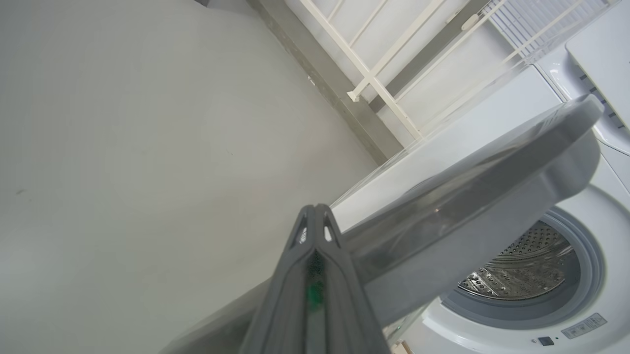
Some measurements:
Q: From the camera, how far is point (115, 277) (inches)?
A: 20 in
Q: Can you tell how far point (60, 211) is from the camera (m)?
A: 0.50 m
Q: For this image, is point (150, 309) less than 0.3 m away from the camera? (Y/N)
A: N
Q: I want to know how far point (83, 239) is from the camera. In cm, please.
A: 51 cm
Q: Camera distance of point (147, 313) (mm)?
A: 518 mm
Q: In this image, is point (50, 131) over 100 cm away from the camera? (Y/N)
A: N
